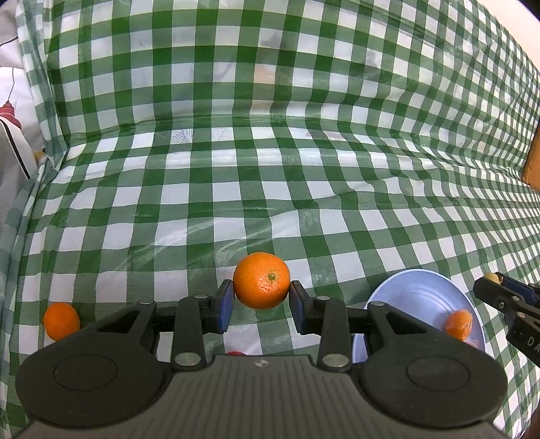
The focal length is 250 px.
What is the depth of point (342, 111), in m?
0.393
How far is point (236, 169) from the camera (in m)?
0.319
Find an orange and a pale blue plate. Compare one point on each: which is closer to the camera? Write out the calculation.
Orange: at (261, 278), depth ~ 14.1 cm
Pale blue plate: at (424, 294), depth ~ 23.9 cm
Comparison: 14.1 < 23.9
Closer to the camera: orange
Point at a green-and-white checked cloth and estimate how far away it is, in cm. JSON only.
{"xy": [357, 140], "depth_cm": 39.3}
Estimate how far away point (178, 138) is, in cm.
34.4
